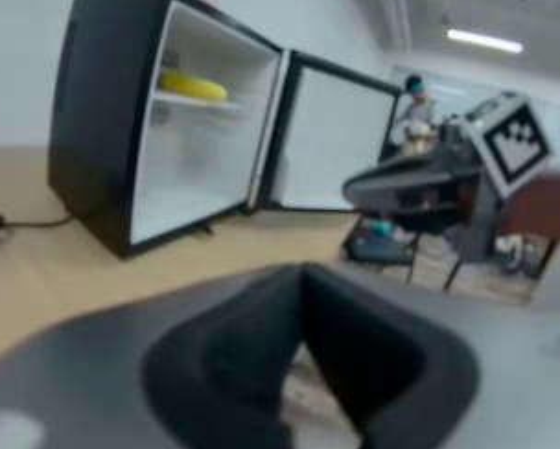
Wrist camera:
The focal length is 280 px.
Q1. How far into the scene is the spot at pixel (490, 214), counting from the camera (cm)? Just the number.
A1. 20

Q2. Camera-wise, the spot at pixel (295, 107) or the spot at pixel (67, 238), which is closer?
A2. spot at pixel (67, 238)

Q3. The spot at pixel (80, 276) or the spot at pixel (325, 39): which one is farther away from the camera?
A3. spot at pixel (325, 39)

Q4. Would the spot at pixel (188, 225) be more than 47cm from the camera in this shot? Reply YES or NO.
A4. YES

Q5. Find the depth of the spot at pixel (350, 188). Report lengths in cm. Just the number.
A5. 26

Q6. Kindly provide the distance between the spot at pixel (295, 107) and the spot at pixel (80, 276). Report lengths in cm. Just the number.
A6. 60

